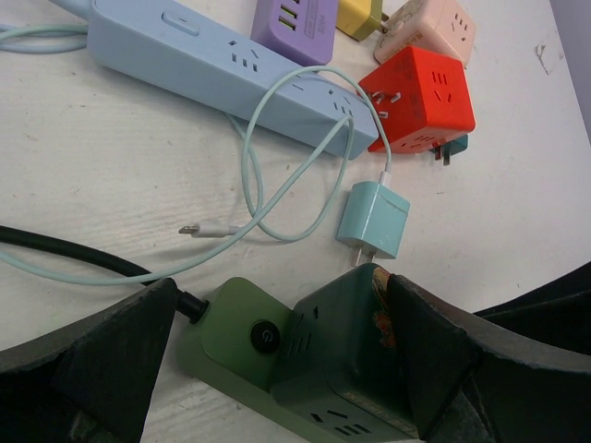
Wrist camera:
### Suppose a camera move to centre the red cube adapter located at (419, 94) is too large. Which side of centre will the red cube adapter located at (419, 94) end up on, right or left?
left

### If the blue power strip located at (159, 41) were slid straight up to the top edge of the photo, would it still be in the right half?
no

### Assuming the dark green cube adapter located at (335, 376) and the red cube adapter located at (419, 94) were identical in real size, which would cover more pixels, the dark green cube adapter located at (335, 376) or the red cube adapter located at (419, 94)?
the dark green cube adapter

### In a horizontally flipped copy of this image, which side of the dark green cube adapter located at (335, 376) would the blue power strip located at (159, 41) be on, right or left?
right

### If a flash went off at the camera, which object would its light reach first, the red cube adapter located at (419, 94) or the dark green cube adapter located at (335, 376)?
the dark green cube adapter

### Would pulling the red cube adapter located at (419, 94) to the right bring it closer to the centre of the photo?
no

